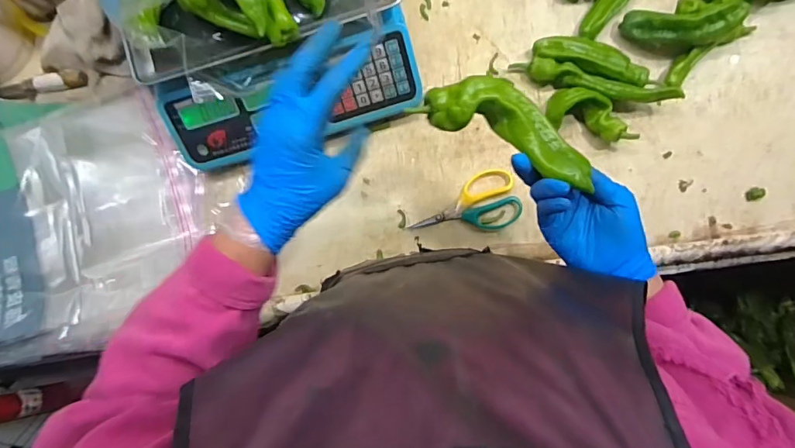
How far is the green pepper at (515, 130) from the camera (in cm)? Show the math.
Endpoints: (408, 109), (593, 192)
Actual size ≈ 18.3 cm
Size in the image = √((593 - 408)² + (192 - 109)²) = 203 px
Focal length ≈ 460 px
Distance from the camera = focal length · actual size / size in the image = 460 · 18.3 / 203 = 41.5 cm
